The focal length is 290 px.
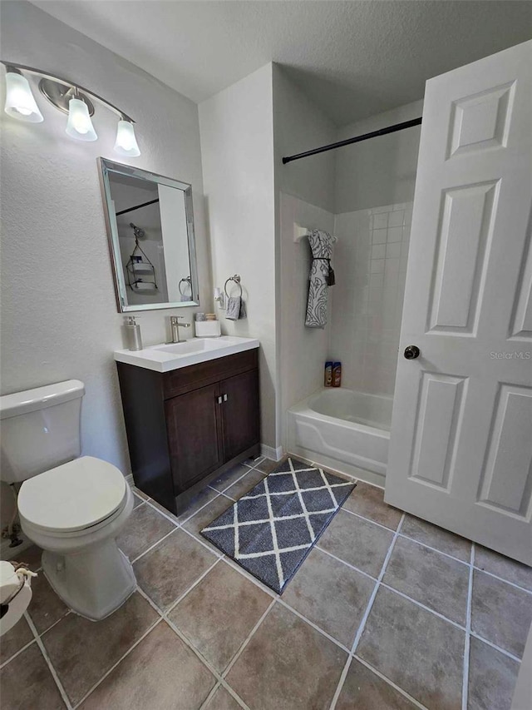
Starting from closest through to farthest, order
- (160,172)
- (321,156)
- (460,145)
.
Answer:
(460,145) < (160,172) < (321,156)

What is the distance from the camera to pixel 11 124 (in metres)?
1.26

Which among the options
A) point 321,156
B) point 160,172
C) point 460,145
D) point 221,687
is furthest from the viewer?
point 321,156

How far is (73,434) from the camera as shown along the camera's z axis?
1436 millimetres

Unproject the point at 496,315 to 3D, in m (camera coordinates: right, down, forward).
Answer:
(0.96, -0.16, 1.21)

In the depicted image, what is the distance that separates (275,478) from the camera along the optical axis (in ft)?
6.40

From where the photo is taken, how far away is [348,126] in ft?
7.53

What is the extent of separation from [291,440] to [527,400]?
1.40 m

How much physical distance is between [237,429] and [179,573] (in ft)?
2.70

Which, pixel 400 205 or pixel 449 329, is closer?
pixel 449 329

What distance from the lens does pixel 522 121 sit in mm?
1067

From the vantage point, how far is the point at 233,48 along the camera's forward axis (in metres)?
1.52

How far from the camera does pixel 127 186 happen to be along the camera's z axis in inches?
65.7

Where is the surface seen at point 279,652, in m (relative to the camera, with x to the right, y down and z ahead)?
(0.05, 1.05, 1.03)

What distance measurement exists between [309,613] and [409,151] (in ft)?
8.97

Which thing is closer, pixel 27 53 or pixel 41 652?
pixel 41 652

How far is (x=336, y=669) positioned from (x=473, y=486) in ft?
3.14

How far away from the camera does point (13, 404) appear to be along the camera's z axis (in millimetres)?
1227

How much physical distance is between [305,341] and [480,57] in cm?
191

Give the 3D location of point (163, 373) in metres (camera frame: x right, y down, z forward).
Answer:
(-0.51, 0.09, 1.45)

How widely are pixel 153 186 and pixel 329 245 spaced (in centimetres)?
124

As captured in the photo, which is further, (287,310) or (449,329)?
(287,310)

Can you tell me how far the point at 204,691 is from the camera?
3.07 feet
